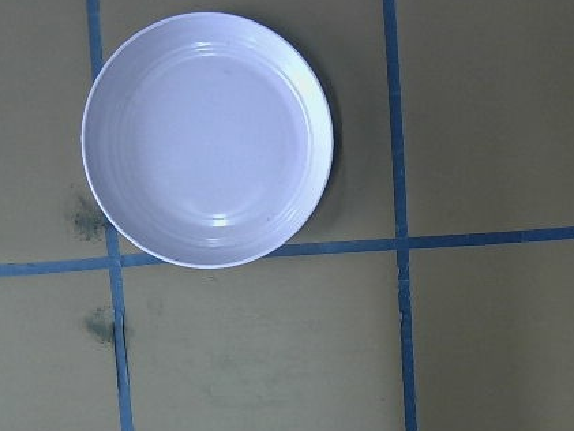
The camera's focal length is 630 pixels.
<question>How far from the camera would you say the surface at (296,413) is? Tell me briefly.</question>
<answer>523 mm.</answer>
<question>What's the depth to the surface at (100,232)? Answer in a sentence.</question>
<answer>The camera is 537 mm from the surface at (100,232).</answer>
<question>The surface at (278,127) is less than 200 mm from camera, true?</question>
<answer>no</answer>
<question>How far away from the viewer does the surface at (70,375) sit? Answer in a sentence.</question>
<answer>It's about 542 mm away.</answer>
